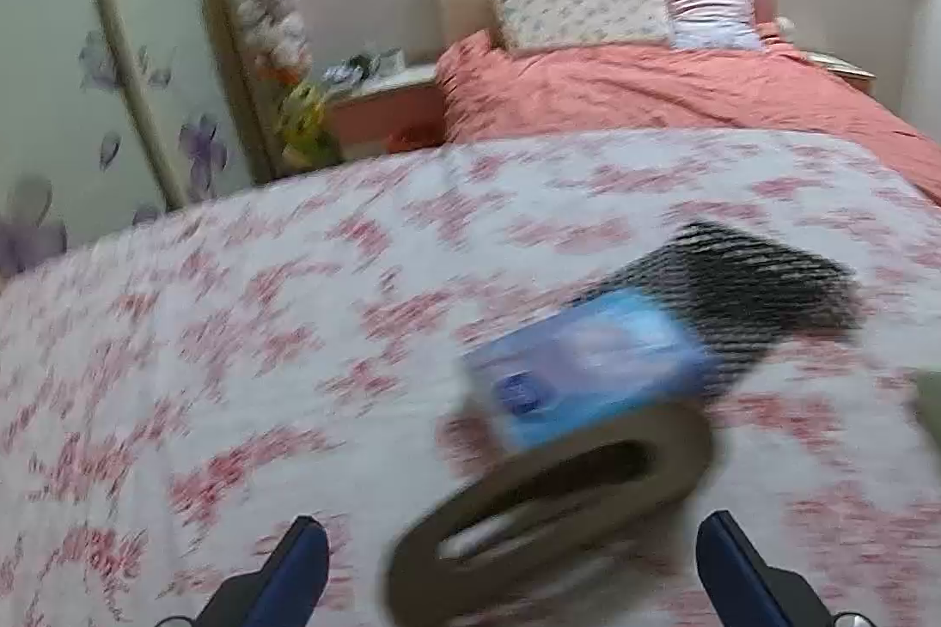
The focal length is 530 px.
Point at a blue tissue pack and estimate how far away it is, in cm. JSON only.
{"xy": [615, 352], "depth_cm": 16.9}
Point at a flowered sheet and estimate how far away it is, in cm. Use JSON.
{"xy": [105, 441], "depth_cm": 19.3}
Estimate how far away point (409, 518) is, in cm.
16.0
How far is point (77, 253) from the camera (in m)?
0.366
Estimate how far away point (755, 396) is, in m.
0.181
